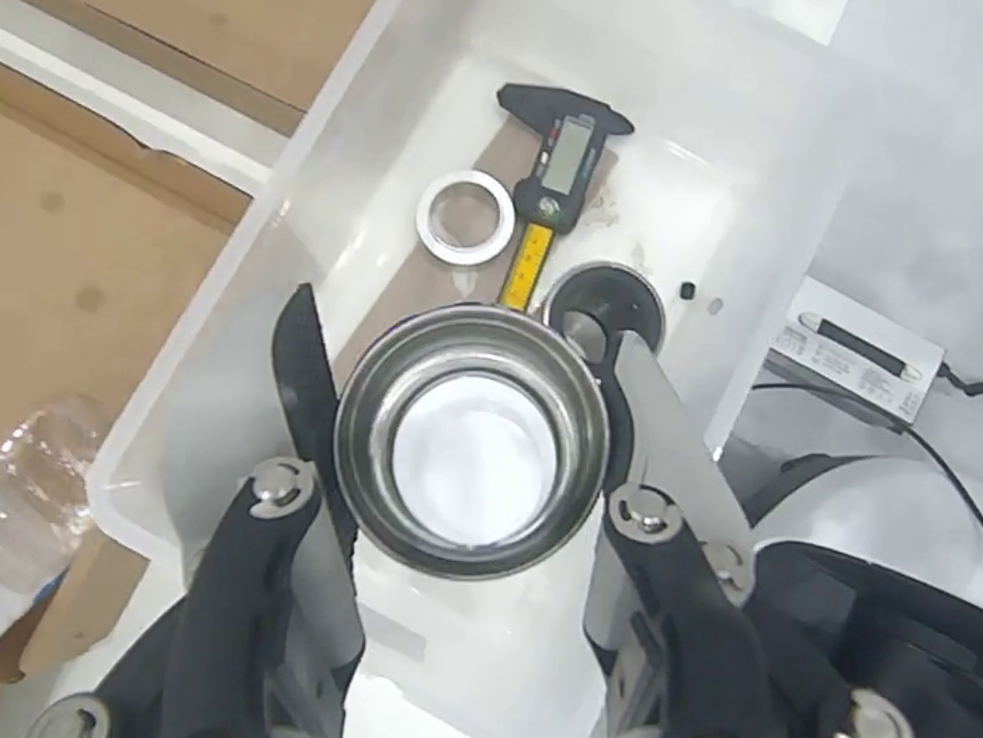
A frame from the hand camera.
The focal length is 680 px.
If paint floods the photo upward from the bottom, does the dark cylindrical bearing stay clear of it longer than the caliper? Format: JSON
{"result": "no"}
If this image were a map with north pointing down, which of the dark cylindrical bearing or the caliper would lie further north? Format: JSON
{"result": "the dark cylindrical bearing"}
